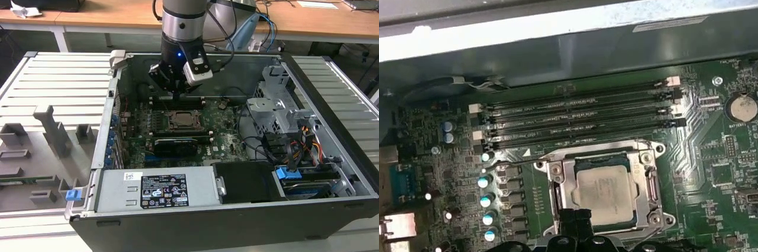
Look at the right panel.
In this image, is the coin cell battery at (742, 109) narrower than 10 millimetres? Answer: no
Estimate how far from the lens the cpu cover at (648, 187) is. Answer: approx. 216 millimetres
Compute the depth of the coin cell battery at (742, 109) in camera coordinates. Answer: approx. 215 millimetres
